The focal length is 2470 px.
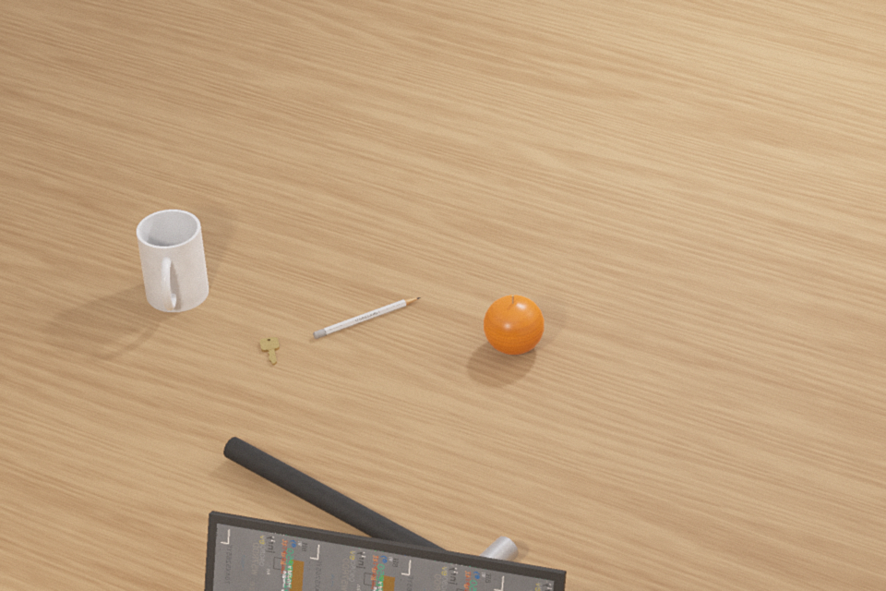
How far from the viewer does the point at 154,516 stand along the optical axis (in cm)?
254.9

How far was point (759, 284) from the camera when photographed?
280.2 centimetres

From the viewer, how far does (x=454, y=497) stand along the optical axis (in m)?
2.551

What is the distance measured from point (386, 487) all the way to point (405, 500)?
0.029 m

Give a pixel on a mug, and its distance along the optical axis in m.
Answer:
(173,260), 2.765 m

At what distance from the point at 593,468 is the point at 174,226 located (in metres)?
0.585

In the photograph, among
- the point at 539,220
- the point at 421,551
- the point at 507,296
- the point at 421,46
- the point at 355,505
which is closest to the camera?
the point at 421,551

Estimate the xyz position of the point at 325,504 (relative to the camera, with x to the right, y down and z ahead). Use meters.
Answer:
(-0.120, 0.214, 2.524)

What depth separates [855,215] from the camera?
9.496 ft

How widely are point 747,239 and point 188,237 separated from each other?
0.646 meters

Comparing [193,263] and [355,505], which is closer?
[355,505]

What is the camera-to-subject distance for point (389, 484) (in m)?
2.571

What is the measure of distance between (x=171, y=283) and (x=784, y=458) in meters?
0.720

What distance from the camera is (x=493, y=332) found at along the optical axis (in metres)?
2.694

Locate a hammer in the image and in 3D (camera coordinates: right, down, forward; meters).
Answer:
(339, 500), at (-0.106, 0.210, 2.518)

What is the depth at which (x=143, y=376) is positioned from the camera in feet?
8.939

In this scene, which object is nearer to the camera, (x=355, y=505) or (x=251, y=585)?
(x=251, y=585)

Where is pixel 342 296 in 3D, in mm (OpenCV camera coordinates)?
(-114, 2, 2819)

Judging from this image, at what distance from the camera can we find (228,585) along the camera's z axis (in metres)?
2.273
